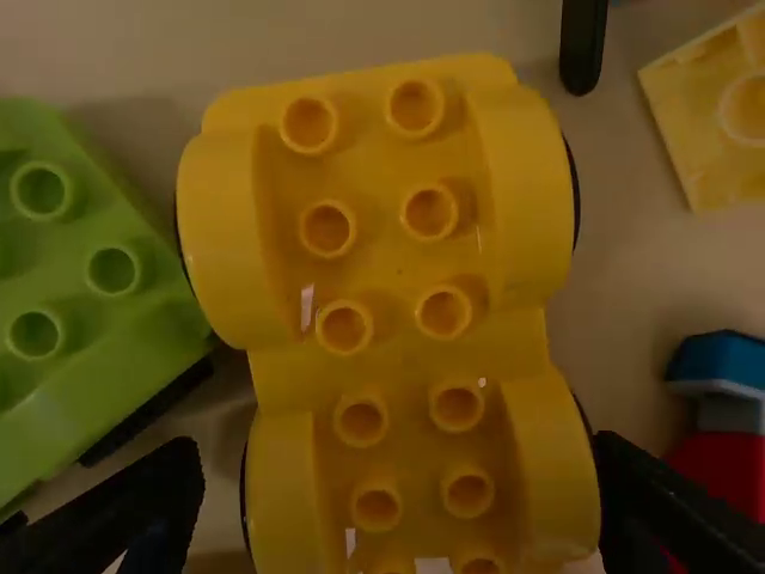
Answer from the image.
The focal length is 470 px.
For the green block at x=90, y=287 to have a smaller x coordinate than the pale yellow block at x=717, y=114, which way must the x-axis increase across the image: right or left? Right.
To check whether a tray fits between them, you run a ruler from the green block at x=90, y=287 toward the pale yellow block at x=717, y=114. Which way in the picture does it point, left or right? Right.
After rotating the image 180 degrees, would the pale yellow block at x=717, y=114 be shown higher than the green block at x=90, y=287? No.
